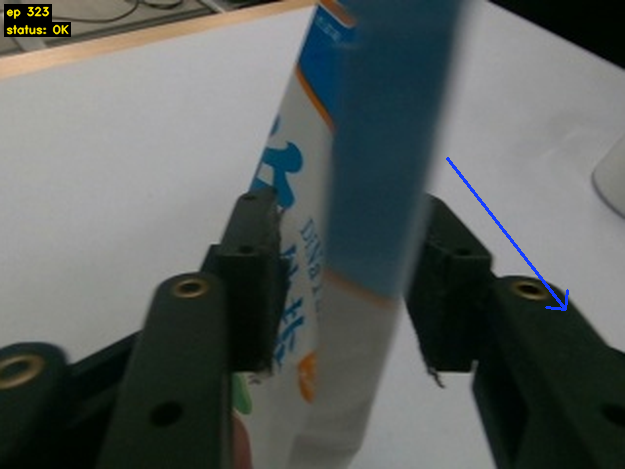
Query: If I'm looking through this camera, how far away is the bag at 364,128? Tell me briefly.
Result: About 7.2 cm from the camera.
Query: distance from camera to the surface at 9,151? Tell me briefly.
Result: The camera is 25.5 cm from the surface at 9,151.
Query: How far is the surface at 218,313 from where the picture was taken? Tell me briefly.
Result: Roughly 7.0 cm from the viewpoint.
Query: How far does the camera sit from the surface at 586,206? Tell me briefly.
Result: It's 31.4 cm away.
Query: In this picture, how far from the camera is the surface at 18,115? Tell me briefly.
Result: Estimated at 27.6 cm.
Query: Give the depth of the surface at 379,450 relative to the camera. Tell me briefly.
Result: It's roughly 18.2 cm from the lens.
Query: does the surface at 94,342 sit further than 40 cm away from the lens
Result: no
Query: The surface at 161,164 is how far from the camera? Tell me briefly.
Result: It's 26.9 cm away.
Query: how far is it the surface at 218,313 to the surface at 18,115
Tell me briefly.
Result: It's about 28.7 cm.
